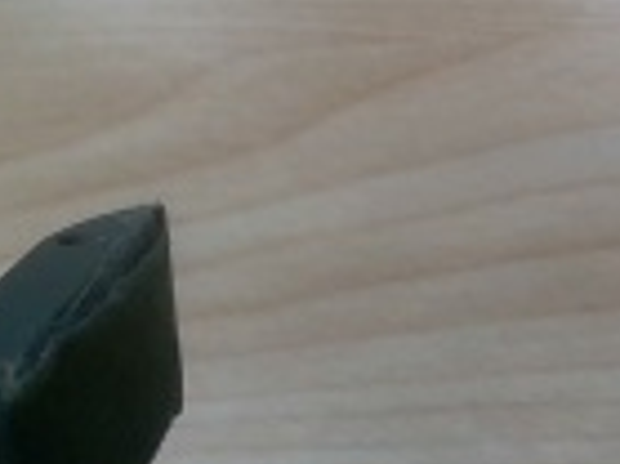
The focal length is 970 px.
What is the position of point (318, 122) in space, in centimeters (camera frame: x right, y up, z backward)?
(0.2, 1.8, -16.4)

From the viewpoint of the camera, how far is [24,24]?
0.206 m

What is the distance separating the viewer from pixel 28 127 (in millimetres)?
187

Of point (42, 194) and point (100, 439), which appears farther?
point (42, 194)

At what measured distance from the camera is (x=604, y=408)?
0.120 m

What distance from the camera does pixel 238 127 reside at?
0.557 ft

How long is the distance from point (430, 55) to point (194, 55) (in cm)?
4.6

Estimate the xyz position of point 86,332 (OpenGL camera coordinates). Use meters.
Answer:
(-0.017, -0.008, -0.080)

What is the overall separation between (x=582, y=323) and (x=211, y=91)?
82mm

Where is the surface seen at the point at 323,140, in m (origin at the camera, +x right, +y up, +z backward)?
(0.003, 0.015, -0.162)

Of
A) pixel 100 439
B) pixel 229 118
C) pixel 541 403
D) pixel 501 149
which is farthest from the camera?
pixel 229 118

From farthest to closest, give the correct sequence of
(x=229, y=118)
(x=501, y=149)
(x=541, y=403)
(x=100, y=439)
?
(x=229, y=118)
(x=501, y=149)
(x=541, y=403)
(x=100, y=439)

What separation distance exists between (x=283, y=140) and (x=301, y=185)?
0.011 m

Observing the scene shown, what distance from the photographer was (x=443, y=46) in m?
0.166

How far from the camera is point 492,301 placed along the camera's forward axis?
134 millimetres

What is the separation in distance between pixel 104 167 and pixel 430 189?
5.9 cm

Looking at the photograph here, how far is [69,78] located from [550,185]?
0.320 ft

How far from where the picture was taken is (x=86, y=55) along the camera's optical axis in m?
0.194

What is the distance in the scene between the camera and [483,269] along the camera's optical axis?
138mm

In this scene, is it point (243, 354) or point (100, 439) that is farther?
point (243, 354)

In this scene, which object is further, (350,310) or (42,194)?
(42,194)

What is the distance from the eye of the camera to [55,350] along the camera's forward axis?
7.6 centimetres
